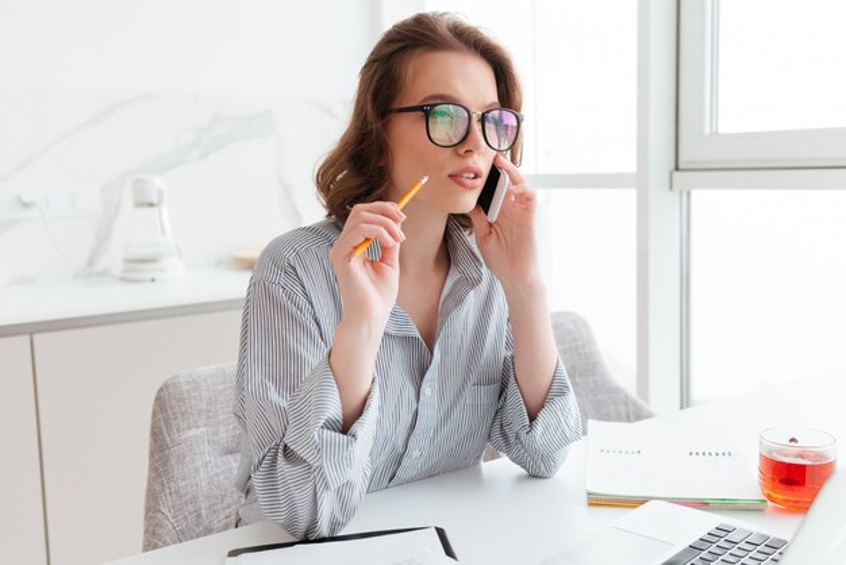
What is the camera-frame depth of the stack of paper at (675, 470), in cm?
119.4
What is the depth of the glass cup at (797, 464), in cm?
106.3
